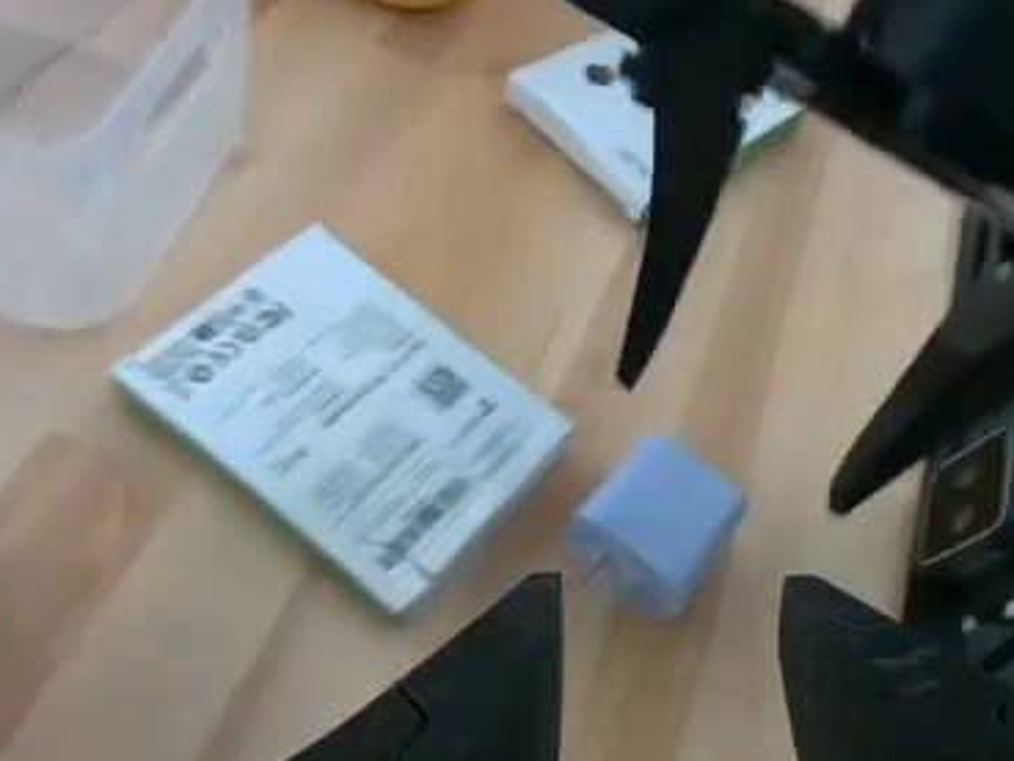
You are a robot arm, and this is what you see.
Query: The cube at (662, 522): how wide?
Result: I'd put it at 0.044 m.
